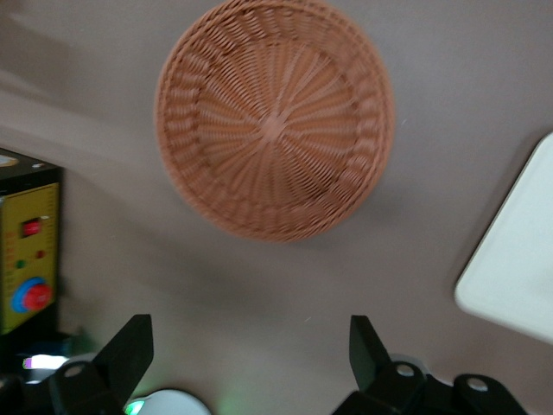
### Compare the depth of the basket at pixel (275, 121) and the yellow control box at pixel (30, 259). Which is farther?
the yellow control box

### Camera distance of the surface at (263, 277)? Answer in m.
0.527m

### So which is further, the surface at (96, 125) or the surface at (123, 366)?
the surface at (96, 125)

